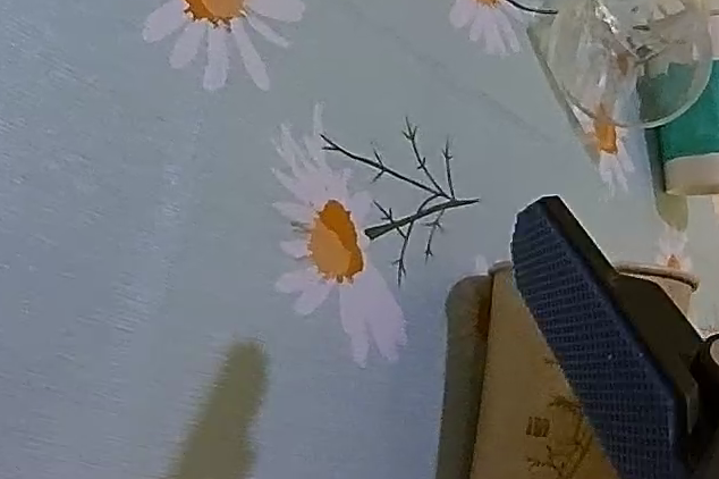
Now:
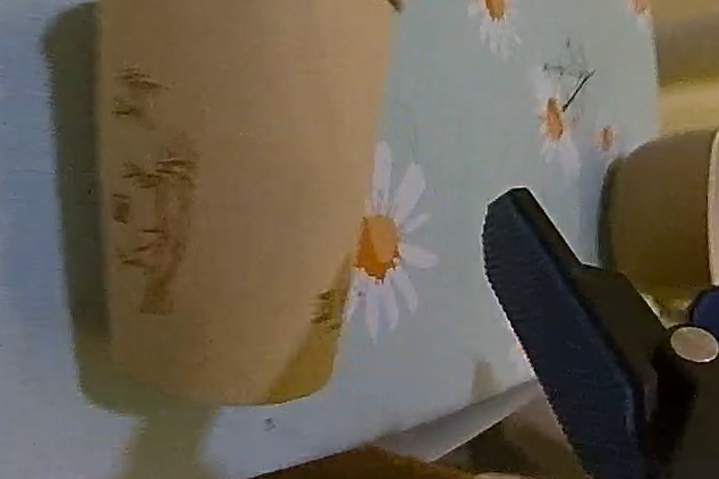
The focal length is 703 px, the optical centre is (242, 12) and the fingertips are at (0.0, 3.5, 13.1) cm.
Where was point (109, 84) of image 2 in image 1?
[510, 353]
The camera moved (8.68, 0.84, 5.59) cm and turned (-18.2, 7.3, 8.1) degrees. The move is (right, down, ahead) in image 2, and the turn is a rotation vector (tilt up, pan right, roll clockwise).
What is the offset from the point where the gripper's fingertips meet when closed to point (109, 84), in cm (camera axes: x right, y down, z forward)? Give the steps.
In image 1: (510, 353)
Lens distortion: too large to triangulate
Depth ≈ 13.9 cm
Right of the camera = (x - centre x) * depth / focal length = (109 - 242) * 13.9 / 703 = -2.6 cm
Down from the camera = (y - centre y) * depth / focal length = (84 - 12) * 13.9 / 703 = 1.4 cm
Offset = (right, down, depth) - fingertips = (-2.6, 1.4, 13.9) - (0.0, 3.5, 13.1) = (-2.6, -2.1, 0.8) cm
Between the fingers? maybe
